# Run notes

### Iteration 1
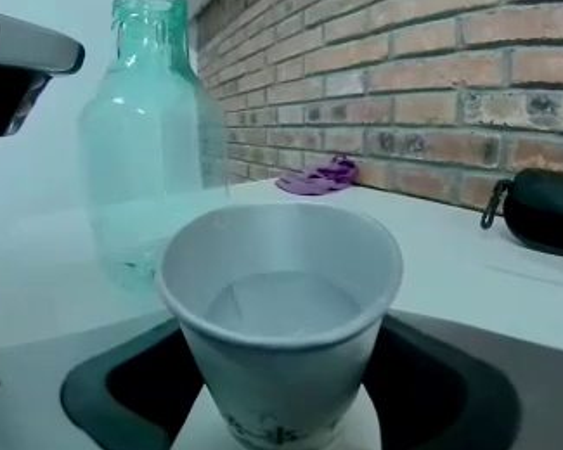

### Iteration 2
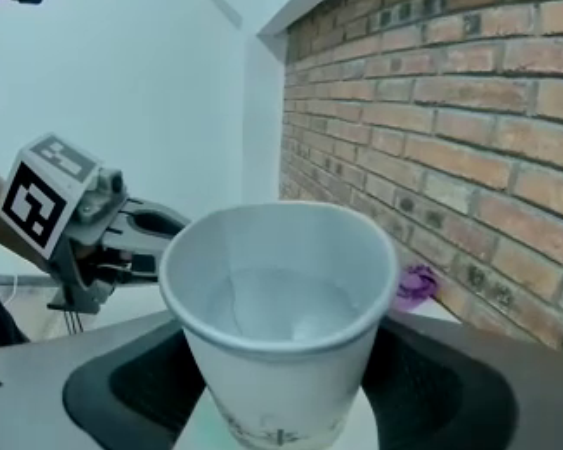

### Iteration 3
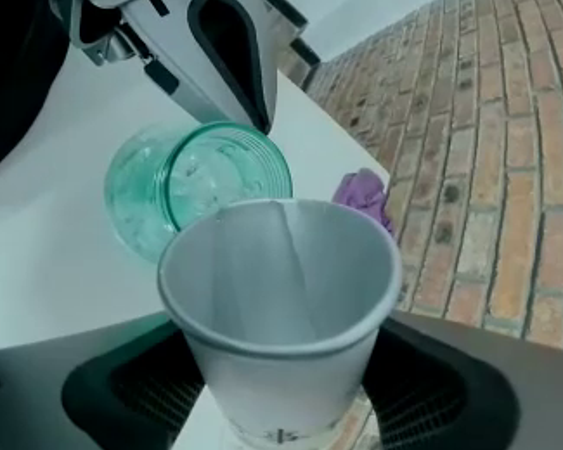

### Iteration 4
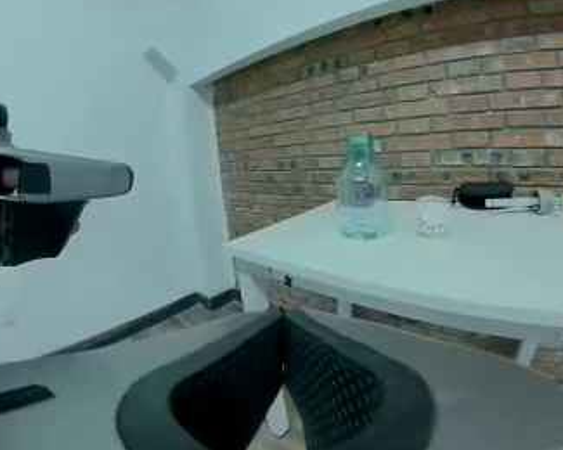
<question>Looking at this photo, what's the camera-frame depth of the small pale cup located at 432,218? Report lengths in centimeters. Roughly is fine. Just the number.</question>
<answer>50</answer>
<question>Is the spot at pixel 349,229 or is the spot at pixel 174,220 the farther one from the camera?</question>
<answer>spot at pixel 174,220</answer>
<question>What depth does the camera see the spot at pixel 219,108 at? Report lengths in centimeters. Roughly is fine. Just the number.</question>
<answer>146</answer>
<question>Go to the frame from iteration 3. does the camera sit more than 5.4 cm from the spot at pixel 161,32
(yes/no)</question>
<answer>Yes.</answer>
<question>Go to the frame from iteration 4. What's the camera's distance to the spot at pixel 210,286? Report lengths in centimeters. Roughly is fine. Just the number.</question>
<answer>172</answer>
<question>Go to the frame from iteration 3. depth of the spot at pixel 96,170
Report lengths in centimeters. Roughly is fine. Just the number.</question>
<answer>27</answer>
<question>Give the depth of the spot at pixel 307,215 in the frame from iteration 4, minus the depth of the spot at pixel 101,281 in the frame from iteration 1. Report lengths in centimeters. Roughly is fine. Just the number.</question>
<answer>65</answer>
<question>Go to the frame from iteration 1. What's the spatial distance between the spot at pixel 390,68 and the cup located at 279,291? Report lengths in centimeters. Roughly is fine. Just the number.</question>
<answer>45</answer>
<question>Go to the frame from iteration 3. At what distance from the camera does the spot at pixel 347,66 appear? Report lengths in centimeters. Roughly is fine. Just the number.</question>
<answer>102</answer>
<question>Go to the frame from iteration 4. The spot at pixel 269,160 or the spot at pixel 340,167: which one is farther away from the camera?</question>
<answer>spot at pixel 269,160</answer>
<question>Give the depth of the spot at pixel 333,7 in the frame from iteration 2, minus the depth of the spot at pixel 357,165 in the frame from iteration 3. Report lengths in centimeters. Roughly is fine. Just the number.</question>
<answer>16</answer>
